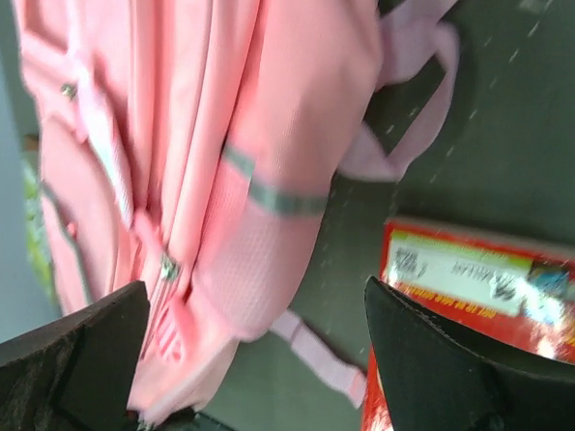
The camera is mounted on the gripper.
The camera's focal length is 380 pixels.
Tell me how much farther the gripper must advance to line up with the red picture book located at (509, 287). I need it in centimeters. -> 1.5 cm
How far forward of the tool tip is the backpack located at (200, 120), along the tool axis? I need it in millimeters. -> 75 mm
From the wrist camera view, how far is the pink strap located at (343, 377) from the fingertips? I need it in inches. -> 6.6 in
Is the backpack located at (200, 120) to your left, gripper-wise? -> Yep
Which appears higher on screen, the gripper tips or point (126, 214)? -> Point (126, 214)
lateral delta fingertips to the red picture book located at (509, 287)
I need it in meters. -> Right 0.120 m
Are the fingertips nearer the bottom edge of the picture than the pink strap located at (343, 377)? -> Nope
